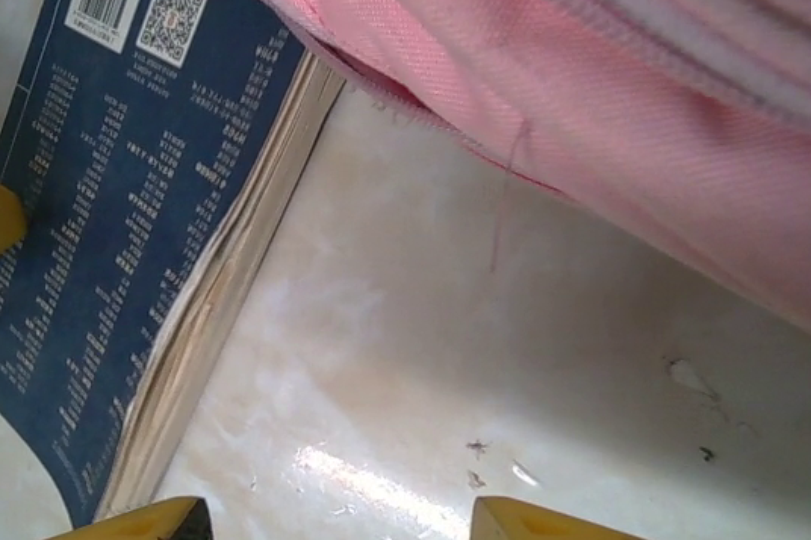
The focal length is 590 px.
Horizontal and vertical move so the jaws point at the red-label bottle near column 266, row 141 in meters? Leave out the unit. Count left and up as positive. no red-label bottle in view
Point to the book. column 139, row 235
